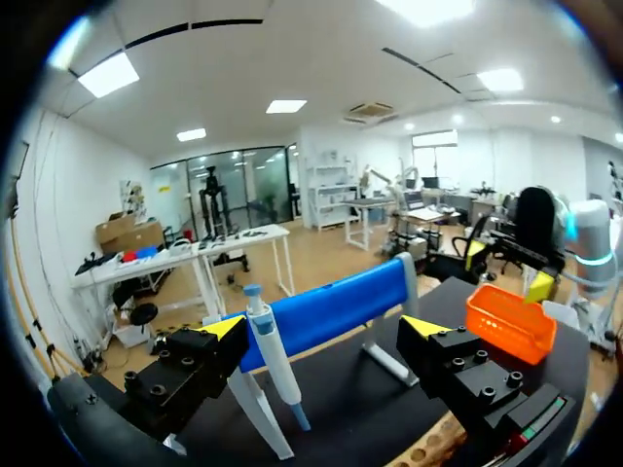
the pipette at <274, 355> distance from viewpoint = 17.6 cm
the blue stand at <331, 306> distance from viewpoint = 24.3 cm
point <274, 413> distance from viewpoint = 29.1 cm
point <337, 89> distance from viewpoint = 254.8 cm
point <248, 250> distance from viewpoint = 381.4 cm
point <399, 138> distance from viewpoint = 553.2 cm
